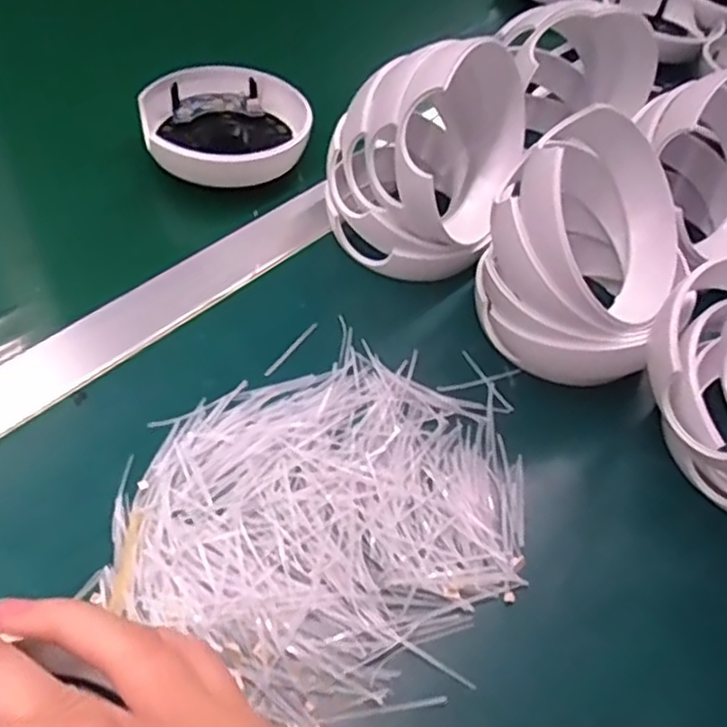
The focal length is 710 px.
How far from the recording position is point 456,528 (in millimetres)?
345

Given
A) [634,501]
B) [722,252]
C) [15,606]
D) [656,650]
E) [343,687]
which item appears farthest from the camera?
[722,252]

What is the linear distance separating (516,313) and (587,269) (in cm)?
11.2

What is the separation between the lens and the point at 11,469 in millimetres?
347

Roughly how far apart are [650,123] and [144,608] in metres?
0.388

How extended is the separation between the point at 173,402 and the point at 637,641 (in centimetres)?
25.6

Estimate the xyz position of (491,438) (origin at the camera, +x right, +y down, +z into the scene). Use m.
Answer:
(0.070, 0.041, 0.387)

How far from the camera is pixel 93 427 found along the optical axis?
1.200 ft

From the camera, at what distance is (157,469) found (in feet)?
1.142

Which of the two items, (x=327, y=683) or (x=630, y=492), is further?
(x=630, y=492)

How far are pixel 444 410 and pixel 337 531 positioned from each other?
9.6 cm

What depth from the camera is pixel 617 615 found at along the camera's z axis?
0.337 m

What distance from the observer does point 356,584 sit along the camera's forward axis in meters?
0.321

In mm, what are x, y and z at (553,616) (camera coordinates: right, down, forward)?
(88, 117, 330)

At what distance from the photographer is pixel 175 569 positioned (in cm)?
31.5

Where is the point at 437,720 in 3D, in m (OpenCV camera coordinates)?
(0.030, 0.146, 0.293)

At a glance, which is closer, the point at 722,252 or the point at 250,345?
the point at 250,345

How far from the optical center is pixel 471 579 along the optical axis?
1.083 feet

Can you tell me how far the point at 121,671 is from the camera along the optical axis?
0.633 feet

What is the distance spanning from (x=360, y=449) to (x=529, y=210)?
0.483ft

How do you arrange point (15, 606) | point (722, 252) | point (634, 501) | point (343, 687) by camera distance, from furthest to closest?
point (722, 252), point (634, 501), point (343, 687), point (15, 606)

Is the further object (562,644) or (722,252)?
(722,252)

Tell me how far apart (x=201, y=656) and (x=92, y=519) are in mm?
140
